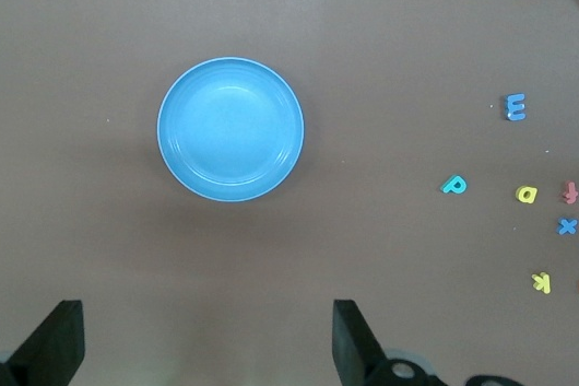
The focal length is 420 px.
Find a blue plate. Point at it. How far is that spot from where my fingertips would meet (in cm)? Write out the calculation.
Where the fingertips would meet: pixel (209, 309), depth: about 16.4 cm
Blue plate: pixel (231, 117), depth: about 58.3 cm
Ahead = object depth - fingertip depth = 58.3 - 16.4 = 41.9 cm
Right of the fingertips: about 0.3 cm
Down from the fingertips: about -10.6 cm
Straight-line distance = sqrt(ahead^2 + right^2 + down^2) = sqrt(41.9^2 + 0.3^2 + (-10.6)^2) = 43.2 cm
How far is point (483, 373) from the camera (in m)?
0.680
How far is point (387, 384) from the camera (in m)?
0.100
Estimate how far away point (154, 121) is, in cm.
59.1
